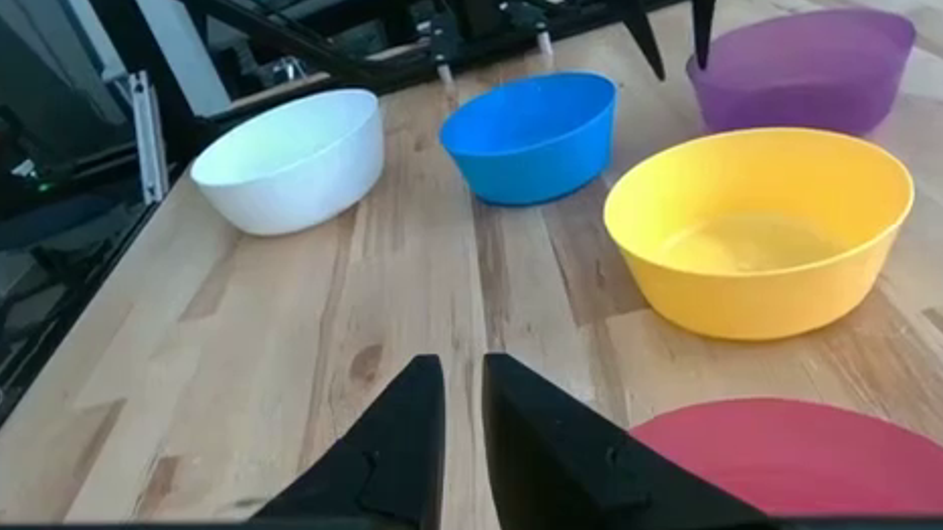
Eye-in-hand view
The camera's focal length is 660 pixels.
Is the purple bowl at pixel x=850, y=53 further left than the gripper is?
No.

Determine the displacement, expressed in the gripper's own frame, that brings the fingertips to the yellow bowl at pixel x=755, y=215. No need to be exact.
Right by 17 cm; down by 4 cm; forward by 23 cm.

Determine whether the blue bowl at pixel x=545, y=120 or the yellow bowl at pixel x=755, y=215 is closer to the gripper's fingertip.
The yellow bowl.

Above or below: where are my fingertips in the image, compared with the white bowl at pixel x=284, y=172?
Below.

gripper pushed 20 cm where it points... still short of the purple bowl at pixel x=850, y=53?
Yes.

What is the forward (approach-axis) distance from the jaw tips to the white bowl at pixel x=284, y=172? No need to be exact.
37 cm.

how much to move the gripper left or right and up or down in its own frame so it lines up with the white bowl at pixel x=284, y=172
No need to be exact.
Left by 10 cm; down by 5 cm.

